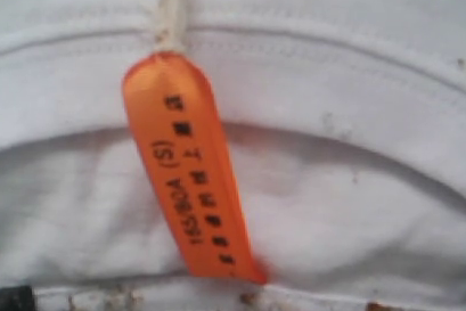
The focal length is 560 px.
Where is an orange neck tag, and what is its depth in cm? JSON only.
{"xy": [178, 132], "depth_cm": 9.7}
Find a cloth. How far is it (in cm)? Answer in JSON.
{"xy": [415, 83], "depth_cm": 10.7}
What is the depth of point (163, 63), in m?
0.094
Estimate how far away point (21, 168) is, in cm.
11.3
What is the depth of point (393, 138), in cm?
10.9
